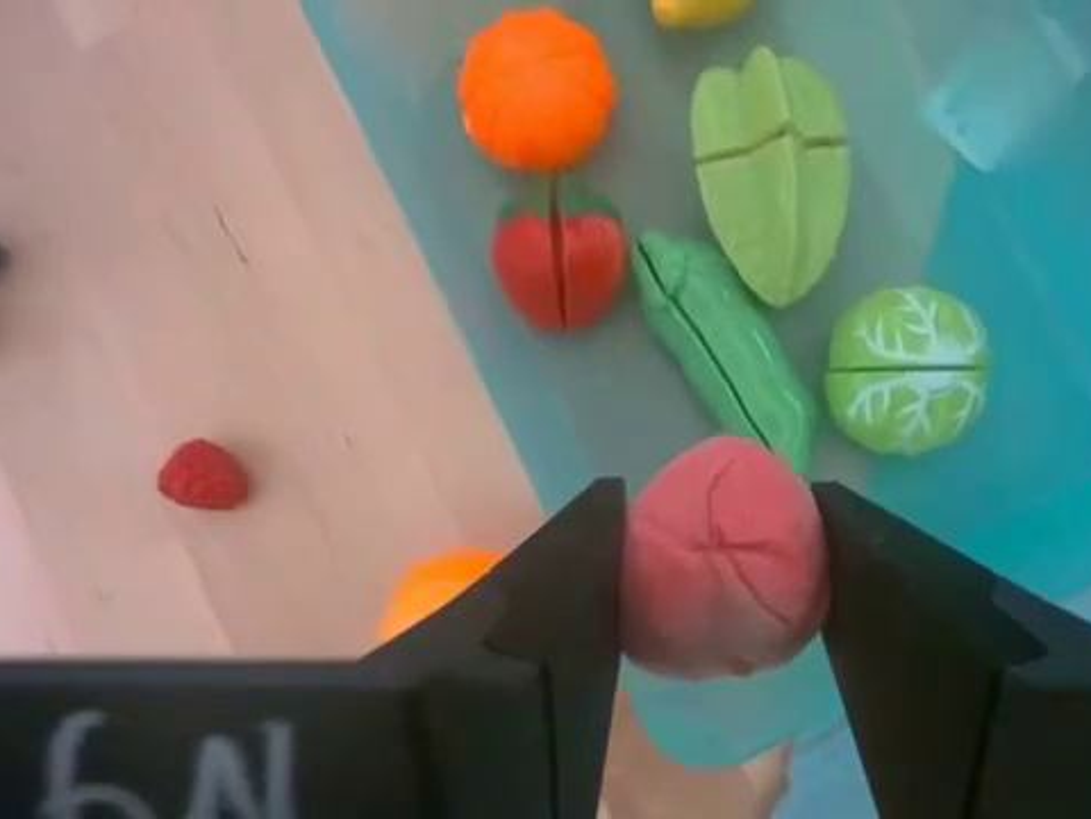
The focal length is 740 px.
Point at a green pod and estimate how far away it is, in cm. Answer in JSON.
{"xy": [719, 342], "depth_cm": 23.1}
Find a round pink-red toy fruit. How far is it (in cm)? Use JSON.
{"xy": [721, 558], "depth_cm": 9.0}
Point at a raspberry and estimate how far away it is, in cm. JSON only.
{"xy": [203, 474], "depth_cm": 24.7}
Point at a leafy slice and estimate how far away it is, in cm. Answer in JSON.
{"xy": [773, 169], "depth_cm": 22.3}
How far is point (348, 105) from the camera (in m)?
0.271
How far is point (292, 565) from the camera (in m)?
0.261
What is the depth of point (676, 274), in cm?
23.2
